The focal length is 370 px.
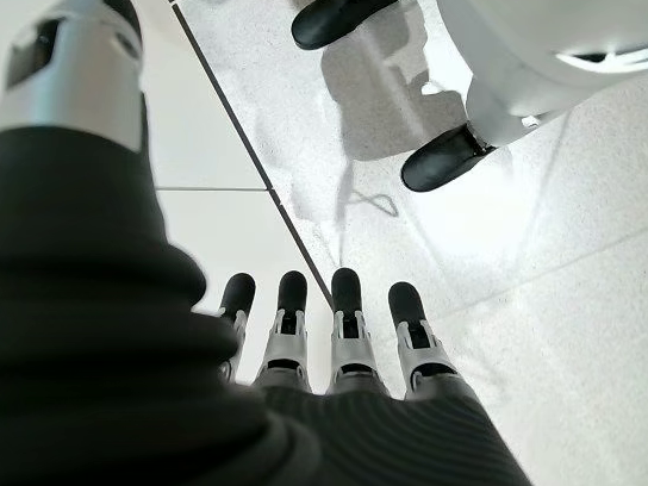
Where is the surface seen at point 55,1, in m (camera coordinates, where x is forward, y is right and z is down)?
(0.283, -0.215, -0.194)

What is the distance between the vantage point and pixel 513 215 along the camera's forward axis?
0.511 m

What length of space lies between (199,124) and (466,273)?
1.301ft

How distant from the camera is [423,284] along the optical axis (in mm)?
544

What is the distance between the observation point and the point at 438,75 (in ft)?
1.693

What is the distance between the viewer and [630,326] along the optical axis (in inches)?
19.31

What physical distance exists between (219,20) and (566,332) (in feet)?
2.193

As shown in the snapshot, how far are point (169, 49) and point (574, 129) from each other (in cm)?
51.3

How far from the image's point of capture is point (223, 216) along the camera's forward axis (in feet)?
1.220

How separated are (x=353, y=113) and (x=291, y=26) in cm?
17.0

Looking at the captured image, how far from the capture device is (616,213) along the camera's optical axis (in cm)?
48.3

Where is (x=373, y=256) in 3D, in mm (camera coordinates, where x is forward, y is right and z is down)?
(557, 72, 20)

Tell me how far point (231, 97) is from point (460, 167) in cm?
36.4

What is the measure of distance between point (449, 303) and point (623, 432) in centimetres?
23.9

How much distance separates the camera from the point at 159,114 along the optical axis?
13.74 inches

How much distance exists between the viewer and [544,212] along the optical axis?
0.502 metres

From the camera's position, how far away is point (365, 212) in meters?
0.554

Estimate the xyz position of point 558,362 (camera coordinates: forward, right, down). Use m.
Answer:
(0.513, 0.293, 0.148)
